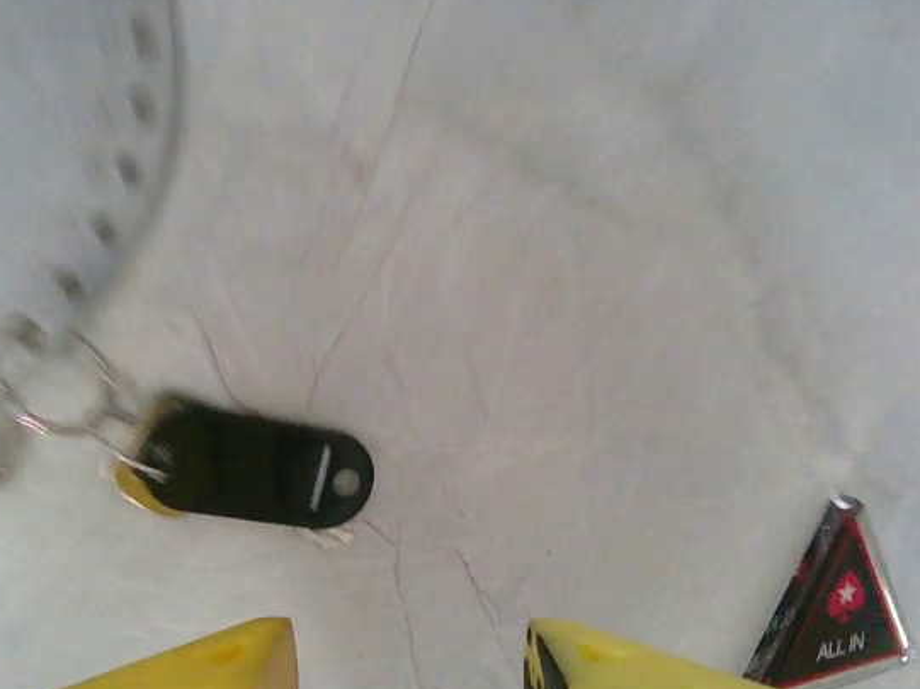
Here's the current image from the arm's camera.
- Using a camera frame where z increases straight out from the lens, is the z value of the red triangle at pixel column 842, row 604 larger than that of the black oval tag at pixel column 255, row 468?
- Yes.
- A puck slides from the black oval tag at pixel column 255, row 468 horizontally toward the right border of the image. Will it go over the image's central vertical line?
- Yes.
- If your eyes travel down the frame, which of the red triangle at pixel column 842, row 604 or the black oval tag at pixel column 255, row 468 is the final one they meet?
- The red triangle.
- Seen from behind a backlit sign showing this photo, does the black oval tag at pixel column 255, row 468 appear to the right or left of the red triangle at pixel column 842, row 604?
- Right.
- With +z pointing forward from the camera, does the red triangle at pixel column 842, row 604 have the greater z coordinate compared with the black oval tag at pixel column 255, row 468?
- Yes.
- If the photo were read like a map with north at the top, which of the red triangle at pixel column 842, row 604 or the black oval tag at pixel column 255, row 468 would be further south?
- The red triangle.
